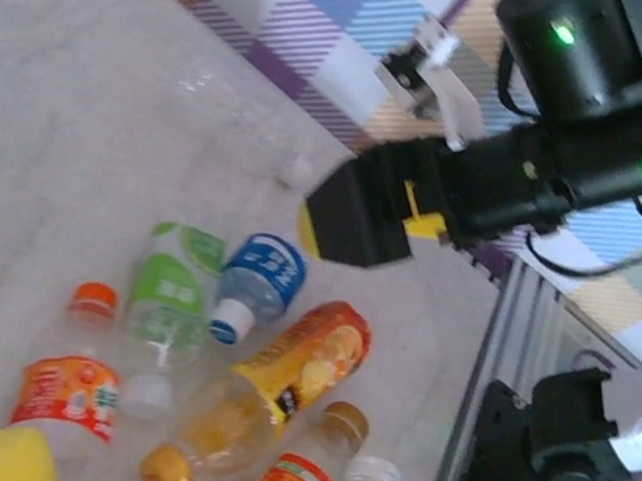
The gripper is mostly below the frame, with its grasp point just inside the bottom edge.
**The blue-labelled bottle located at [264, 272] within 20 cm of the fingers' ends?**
No

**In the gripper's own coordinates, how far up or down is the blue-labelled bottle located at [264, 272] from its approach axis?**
Down by 16.7 cm

